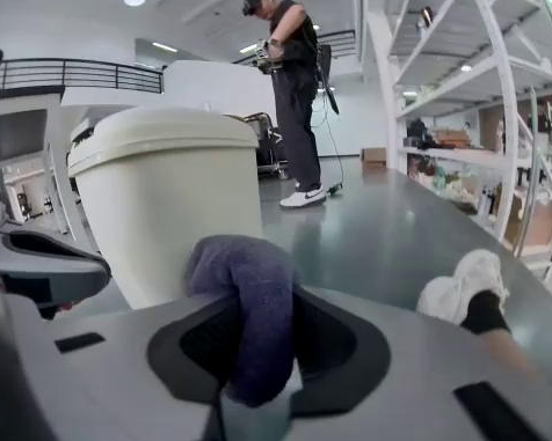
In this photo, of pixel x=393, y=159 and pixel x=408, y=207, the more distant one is pixel x=393, y=159.
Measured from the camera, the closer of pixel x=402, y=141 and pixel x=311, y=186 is pixel x=311, y=186.
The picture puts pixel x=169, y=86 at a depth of 3.93 m.
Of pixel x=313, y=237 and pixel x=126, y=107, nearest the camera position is pixel x=313, y=237.
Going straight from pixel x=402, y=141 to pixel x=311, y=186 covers 1.72 m.
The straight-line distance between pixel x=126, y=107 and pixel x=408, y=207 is 6.44 m.
